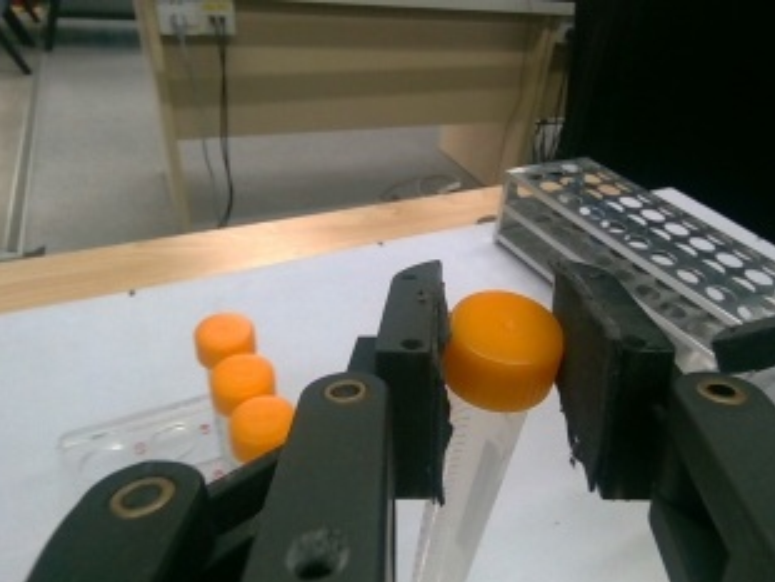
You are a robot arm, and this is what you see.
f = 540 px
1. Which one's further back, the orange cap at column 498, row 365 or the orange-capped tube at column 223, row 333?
The orange-capped tube is farther.
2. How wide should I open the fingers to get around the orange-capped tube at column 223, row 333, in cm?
Around 2.0 cm, I'd say.
